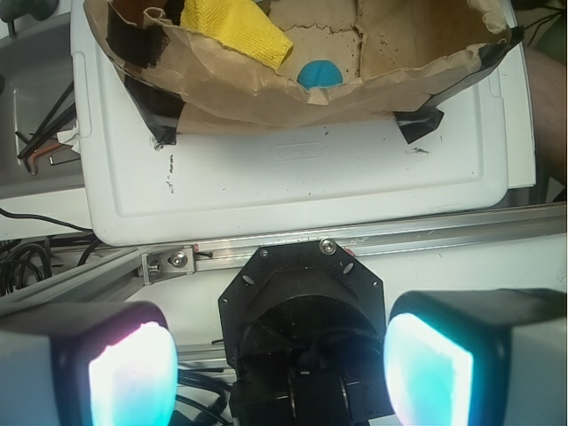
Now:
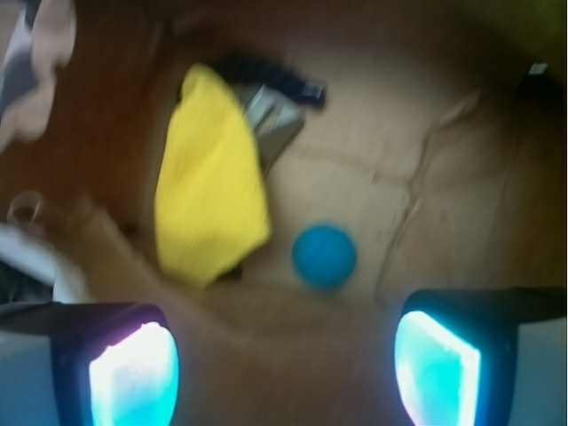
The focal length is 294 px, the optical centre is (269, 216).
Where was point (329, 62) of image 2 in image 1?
out of view
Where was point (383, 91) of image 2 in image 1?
out of view
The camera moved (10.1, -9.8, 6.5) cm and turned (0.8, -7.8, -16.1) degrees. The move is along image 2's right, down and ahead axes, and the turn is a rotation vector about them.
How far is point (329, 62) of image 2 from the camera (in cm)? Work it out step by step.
Same point in image 1: out of view, so can't triangulate
Depth ≈ 19.5 cm
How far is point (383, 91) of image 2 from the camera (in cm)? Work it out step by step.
Same point in image 1: out of view, so can't triangulate
Depth ≈ 18.8 cm
